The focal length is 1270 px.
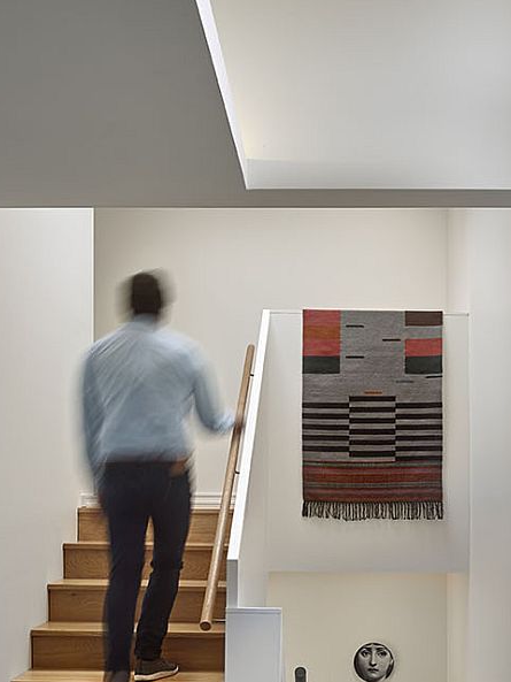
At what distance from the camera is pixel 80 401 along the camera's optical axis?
14.4 feet

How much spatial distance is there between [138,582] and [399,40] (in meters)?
2.07

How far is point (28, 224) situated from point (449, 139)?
7.33ft

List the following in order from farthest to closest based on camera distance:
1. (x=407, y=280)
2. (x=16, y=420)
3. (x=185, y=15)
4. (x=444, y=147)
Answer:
(x=407, y=280) > (x=16, y=420) > (x=444, y=147) > (x=185, y=15)

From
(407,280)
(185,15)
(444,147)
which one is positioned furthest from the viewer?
(407,280)

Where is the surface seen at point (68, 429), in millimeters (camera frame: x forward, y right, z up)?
(6365, -917, -437)

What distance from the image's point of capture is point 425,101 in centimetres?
400

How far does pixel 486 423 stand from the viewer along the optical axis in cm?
535

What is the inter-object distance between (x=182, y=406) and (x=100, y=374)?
30 cm

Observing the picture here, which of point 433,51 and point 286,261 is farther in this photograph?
point 286,261

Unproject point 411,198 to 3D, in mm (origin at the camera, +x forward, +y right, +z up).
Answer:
(4014, 498, 454)

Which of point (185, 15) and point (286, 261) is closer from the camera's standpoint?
point (185, 15)

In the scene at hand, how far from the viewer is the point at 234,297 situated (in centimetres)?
750

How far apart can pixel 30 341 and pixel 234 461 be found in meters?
1.04

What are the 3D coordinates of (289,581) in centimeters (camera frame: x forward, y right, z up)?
(751, 21, -142)

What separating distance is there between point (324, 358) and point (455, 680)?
2464 mm

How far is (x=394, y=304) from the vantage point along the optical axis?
7.40 m

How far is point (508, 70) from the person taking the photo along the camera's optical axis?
4.00 m

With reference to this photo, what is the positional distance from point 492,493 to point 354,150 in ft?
6.28

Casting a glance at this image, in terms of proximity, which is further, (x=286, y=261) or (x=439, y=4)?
(x=286, y=261)

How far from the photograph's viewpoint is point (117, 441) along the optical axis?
4363 millimetres

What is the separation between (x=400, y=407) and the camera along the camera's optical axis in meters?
5.56

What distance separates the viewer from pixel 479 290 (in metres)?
5.72
